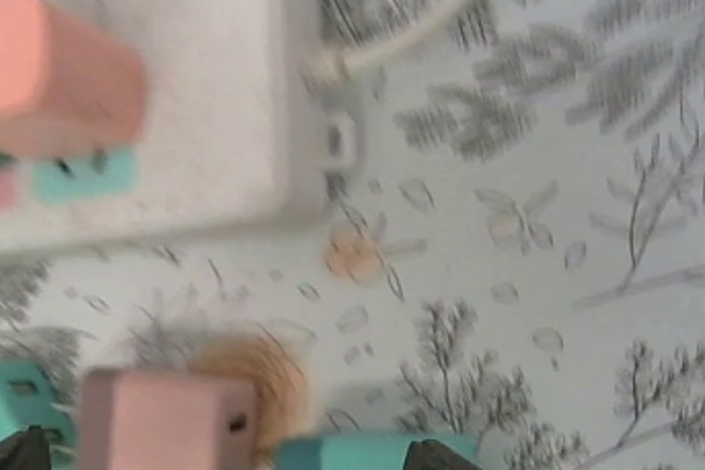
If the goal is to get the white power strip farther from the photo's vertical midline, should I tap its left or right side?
right
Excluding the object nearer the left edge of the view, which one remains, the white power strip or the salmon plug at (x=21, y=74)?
the white power strip
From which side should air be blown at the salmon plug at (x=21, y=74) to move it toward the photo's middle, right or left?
left
